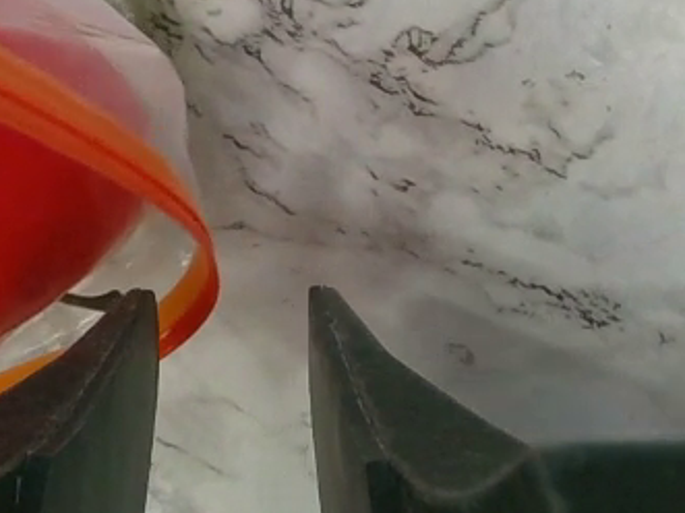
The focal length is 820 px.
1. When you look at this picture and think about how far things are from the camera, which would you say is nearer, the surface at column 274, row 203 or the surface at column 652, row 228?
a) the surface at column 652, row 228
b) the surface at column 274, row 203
a) the surface at column 652, row 228
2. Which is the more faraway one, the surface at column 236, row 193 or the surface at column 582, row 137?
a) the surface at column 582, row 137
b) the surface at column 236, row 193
b) the surface at column 236, row 193
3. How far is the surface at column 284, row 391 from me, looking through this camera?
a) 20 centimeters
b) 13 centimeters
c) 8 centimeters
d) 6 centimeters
a) 20 centimeters
